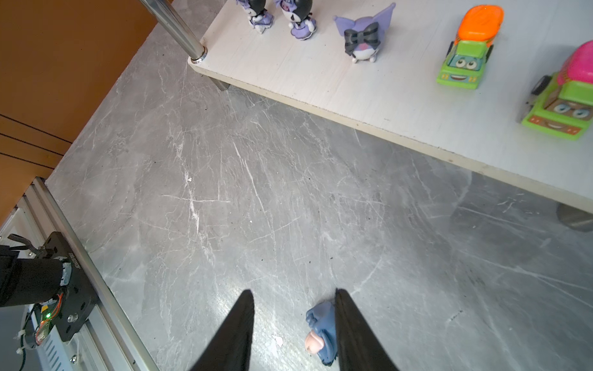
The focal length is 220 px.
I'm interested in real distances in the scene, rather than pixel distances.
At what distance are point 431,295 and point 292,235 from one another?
0.149 m

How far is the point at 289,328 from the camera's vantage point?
23.9cm

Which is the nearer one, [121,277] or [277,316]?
[277,316]

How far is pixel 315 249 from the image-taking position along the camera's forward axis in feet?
0.831

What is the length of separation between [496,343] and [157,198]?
17.52 inches

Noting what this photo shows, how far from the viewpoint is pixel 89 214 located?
1.347 ft

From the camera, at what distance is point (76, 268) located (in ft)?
1.205

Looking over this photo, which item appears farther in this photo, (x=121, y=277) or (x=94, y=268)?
(x=94, y=268)

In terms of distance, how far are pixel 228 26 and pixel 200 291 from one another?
0.360 m

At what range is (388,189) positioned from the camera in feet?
0.803

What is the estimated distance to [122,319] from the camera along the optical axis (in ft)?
1.037

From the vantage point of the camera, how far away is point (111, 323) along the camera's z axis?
1.051 ft

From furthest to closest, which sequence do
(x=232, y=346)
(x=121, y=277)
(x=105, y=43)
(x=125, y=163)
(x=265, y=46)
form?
(x=105, y=43)
(x=125, y=163)
(x=121, y=277)
(x=265, y=46)
(x=232, y=346)

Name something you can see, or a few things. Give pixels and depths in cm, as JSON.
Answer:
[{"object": "floor", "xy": [259, 190], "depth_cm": 30.0}, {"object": "donkey", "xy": [321, 334], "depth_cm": 20.2}]

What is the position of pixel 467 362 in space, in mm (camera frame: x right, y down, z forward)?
(142, 136, 186)

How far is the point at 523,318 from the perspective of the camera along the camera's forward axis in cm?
18.3

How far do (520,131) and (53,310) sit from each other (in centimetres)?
62.6

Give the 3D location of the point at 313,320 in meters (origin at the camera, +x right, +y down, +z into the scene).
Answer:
(0.016, 0.119, 0.209)
